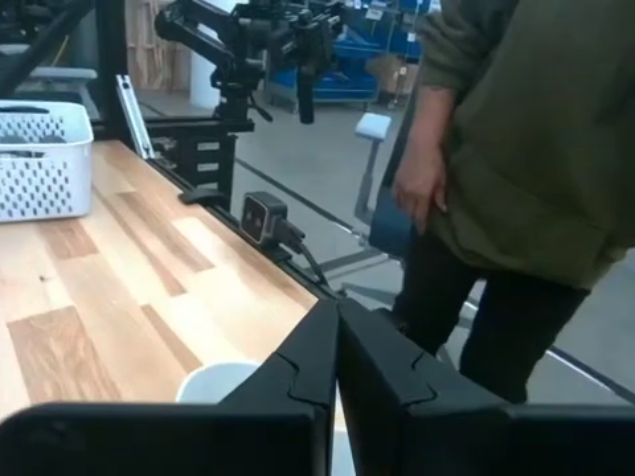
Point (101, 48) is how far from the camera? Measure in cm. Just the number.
64.5
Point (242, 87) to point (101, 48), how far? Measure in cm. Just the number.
27.0
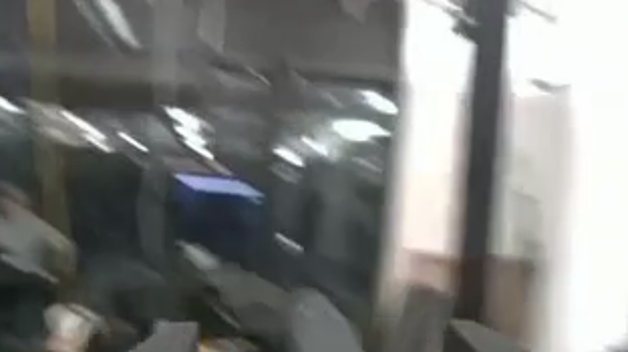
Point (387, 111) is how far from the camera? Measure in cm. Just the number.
472.3
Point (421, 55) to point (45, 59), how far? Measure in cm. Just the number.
263.2
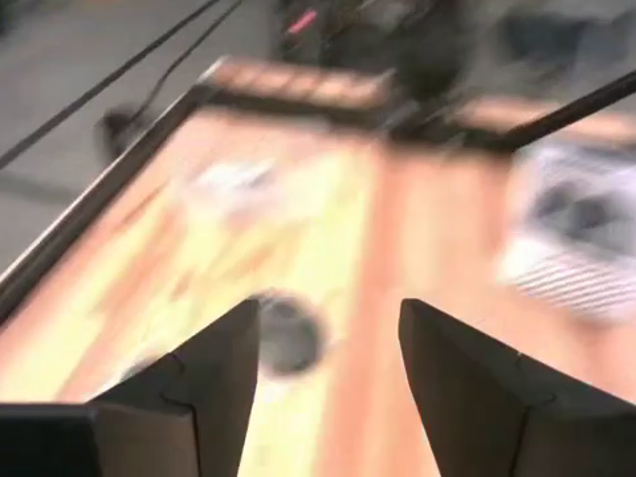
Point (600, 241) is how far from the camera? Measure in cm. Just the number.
49.3
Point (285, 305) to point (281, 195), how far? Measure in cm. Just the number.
18.1
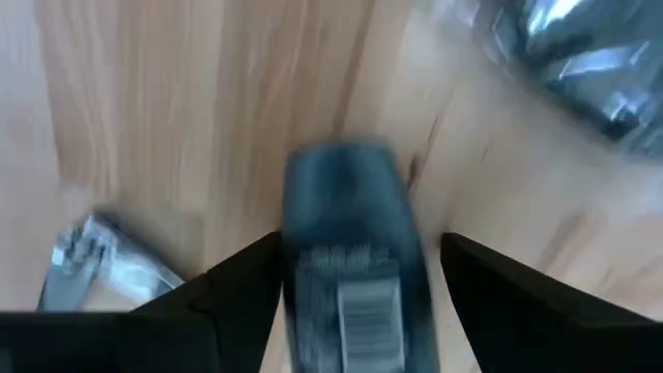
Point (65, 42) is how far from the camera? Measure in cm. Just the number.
8.3
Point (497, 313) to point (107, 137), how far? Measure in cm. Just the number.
11.1
